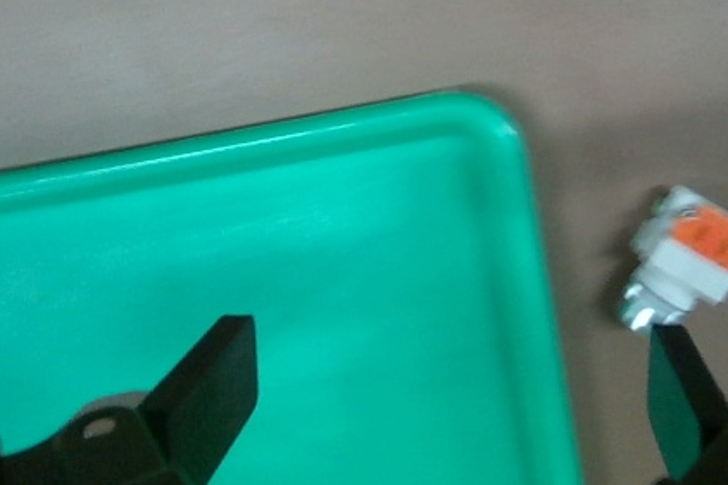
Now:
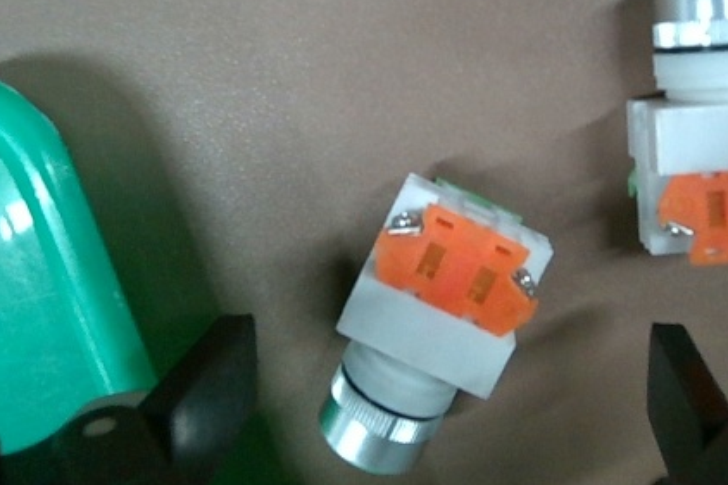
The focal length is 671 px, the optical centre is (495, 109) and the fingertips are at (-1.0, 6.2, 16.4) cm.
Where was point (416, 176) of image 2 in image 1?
[690, 187]
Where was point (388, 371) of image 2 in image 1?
[670, 284]
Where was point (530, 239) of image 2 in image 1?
out of view
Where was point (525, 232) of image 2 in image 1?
out of view
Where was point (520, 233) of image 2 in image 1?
out of view
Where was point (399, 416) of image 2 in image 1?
[674, 308]
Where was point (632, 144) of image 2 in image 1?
out of view
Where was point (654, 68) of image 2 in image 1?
out of view
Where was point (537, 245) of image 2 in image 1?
out of view
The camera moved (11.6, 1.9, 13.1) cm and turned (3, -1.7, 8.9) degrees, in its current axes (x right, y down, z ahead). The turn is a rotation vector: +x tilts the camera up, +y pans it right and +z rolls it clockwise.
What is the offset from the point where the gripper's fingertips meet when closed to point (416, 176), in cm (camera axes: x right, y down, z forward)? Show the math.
Same point in image 1: (690, 187)
Lens distortion: small
Without the rotation = (690, 187) rotated by (-3, 1.7, -8.9) degrees = (726, 190)
Parallax in x = 726 - 416 = 310 px
Pixels from centre = 726 - 495 = 231 px
Depth = (focal length * move right - pixels from centre * move ahead) / parallax = (671 * 11.6 - 231 * 13.1) / 310 = (7783.6 - 3026.1) / 310 = 4757.5 / 310 = 15.3 cm
Right of the camera = (x - centre x) * depth / focal length = (416 - 495) * 15.3 / 671 = -1.8 cm
Down from the camera = (y - centre y) * depth / focal length = (176 - 109) * 15.3 / 671 = 1.5 cm
From the fingertips = (right, down, depth) - fingertips = (-1.8, 1.5, 15.3) - (-1.0, 6.2, 16.4) = (-0.8, -4.7, -1.1) cm
Between the fingers? no
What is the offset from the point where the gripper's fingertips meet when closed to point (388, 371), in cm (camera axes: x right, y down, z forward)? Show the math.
Same point in image 1: (670, 284)
Lens distortion: small
Without the rotation = (670, 284) rotated by (-3, 1.7, -8.9) degrees = (722, 292)
Parallax in x = 722 - 388 = 334 px
Pixels from centre = 722 - 495 = 227 px
Depth = (focal length * move right - pixels from centre * move ahead) / parallax = (671 * 11.6 - 227 * 13.1) / 334 = (7783.6 - 2973.7) / 334 = 4809.9 / 334 = 14.4 cm
Right of the camera = (x - centre x) * depth / focal length = (388 - 495) * 14.4 / 671 = -2.3 cm
Down from the camera = (y - centre y) * depth / focal length = (371 - 109) * 14.4 / 671 = 5.6 cm
From the fingertips = (right, down, depth) - fingertips = (-2.3, 5.6, 14.4) - (-1.0, 6.2, 16.4) = (-1.3, -0.6, -2.0) cm
Between the fingers? yes
